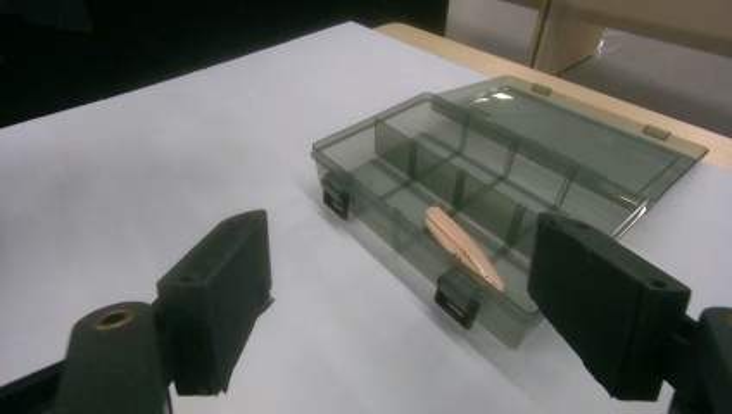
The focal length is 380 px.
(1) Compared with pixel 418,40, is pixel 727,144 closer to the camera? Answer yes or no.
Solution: Yes
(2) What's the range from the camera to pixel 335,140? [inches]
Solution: Roughly 11.7 in
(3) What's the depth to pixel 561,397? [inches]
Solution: Roughly 7.5 in
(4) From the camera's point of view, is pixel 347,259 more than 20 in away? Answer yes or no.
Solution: No
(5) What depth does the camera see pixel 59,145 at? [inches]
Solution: Roughly 14.8 in
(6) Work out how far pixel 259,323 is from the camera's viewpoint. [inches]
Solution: Roughly 9.0 in
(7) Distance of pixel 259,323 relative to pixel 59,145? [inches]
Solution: Roughly 12.4 in
